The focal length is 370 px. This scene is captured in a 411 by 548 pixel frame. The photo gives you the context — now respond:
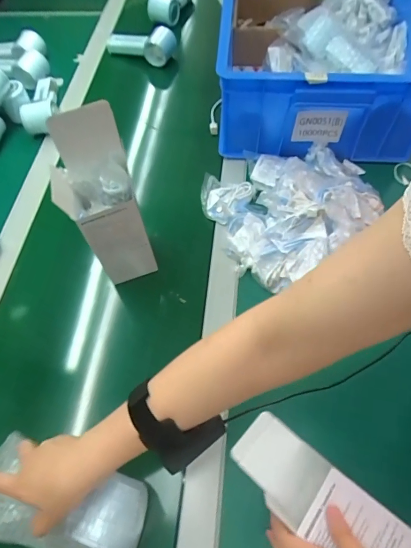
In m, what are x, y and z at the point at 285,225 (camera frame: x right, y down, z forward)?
(0.118, -0.072, 0.550)

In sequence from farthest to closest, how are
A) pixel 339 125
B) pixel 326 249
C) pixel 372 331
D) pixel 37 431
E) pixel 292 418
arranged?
pixel 37 431 > pixel 339 125 > pixel 326 249 > pixel 292 418 > pixel 372 331

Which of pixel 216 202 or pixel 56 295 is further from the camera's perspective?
pixel 56 295

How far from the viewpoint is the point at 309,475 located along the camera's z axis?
41.7cm

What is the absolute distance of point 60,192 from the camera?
408 mm

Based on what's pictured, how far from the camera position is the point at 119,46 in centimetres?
80.4

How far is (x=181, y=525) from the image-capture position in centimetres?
41.9

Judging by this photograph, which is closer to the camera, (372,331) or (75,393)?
(372,331)

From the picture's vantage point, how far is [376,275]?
0.224 metres

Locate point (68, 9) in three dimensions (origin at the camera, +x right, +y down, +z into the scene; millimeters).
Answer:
(-327, -632, 888)

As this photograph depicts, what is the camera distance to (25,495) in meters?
0.365

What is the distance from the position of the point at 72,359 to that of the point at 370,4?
38.77 inches

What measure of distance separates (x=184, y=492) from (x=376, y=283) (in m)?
0.349

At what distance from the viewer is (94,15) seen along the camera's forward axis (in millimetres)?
891

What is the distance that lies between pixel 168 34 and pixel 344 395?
760 mm

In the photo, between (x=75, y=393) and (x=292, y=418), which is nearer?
(x=292, y=418)

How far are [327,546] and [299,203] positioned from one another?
0.408 meters

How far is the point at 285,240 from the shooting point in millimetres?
541

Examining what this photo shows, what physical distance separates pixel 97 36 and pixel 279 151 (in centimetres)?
68.2

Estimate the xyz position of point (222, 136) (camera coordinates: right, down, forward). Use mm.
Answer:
(29, -234, 633)

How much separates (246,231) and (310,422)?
273 millimetres

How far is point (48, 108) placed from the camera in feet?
2.192

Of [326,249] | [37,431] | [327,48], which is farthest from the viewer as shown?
[37,431]
